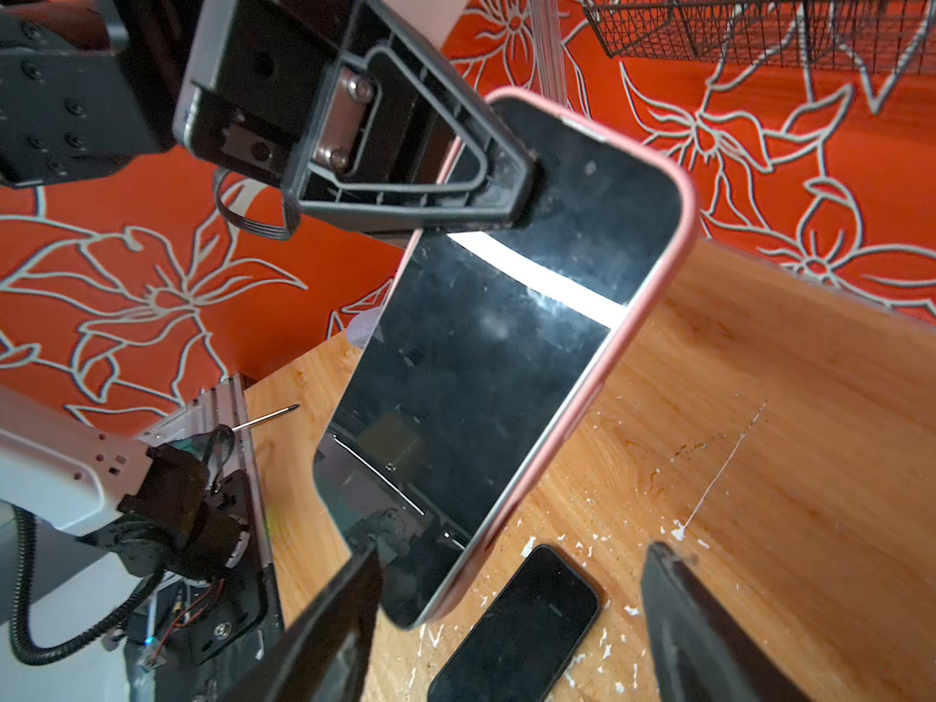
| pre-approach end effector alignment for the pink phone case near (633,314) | 3 cm to the right and 5 cm up |
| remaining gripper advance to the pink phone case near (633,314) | 2 cm |
